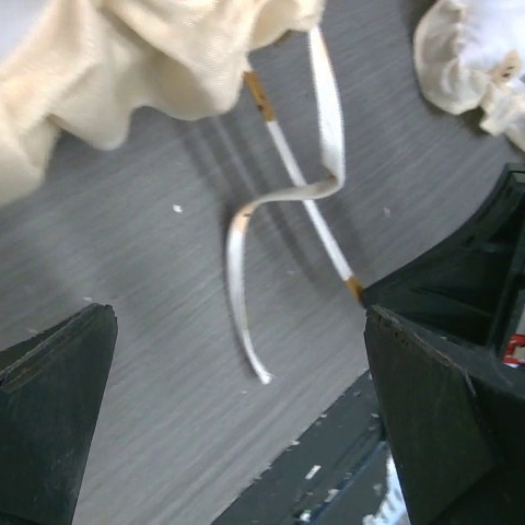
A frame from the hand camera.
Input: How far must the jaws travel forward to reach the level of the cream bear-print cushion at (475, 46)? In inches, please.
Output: roughly 11.5 in
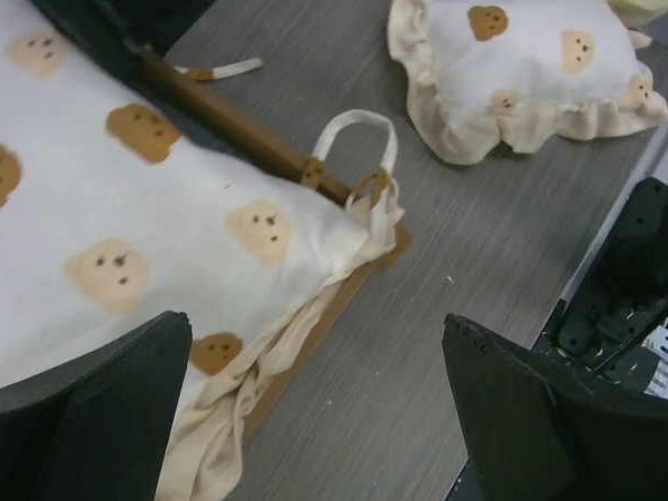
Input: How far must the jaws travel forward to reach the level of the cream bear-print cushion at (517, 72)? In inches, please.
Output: roughly 11.8 in
